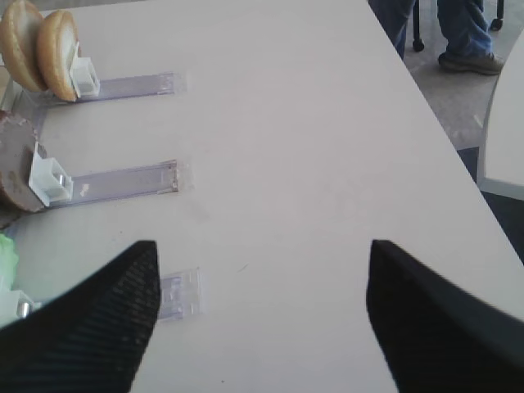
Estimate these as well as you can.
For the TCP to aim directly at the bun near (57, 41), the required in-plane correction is 0.209 m left and 0.052 m up.
